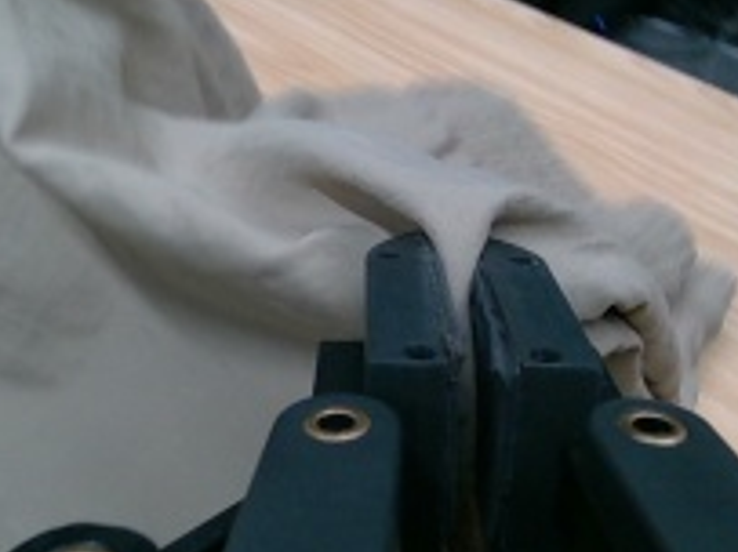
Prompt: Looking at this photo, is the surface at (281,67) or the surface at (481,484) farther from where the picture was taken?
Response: The surface at (281,67) is the more distant one.

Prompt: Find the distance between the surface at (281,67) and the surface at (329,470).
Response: Straight line: 44.1 cm.

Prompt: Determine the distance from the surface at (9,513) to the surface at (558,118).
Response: Roughly 37.2 cm.

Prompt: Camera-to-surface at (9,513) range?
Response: I'd estimate 16.3 cm.

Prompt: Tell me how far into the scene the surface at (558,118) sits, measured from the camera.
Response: Maybe 45.5 cm.

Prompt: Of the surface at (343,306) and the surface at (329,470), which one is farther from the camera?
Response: Looks like the surface at (343,306).

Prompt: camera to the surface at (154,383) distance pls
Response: Around 15.1 cm.

